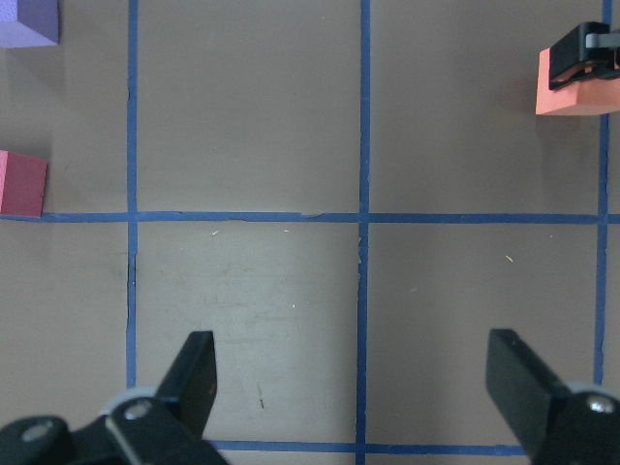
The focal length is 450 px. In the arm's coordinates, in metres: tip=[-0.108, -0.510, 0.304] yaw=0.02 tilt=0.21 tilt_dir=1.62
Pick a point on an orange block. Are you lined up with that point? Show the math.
Orange block: pixel (591, 97)
Where the gripper would land: (338, 271)
Offset right in the picture ≈ 0.216 m
Offset up in the picture ≈ 0.152 m
Picture right, in the arm's axes = (cos(yaw), sin(yaw)) = (cos(0.02), sin(0.02)) = (1.000, 0.020)
Picture up, in the arm's axes = (-sin(yaw), cos(yaw)) = (-0.020, 1.000)
Move = offset right × picture right + offset up × picture up = 0.216 × (1.000, 0.020) + 0.152 × (-0.020, 1.000) = (0.213, 0.156) m
Target = tip + move = (-0.108, -0.510) + (0.213, 0.156) = (0.105, -0.354) m
Distance to move = √(0.213² + 0.156²) = 0.264 m
Lined up (within 0.02 m)? 0.264 ≥ 0.02, so no
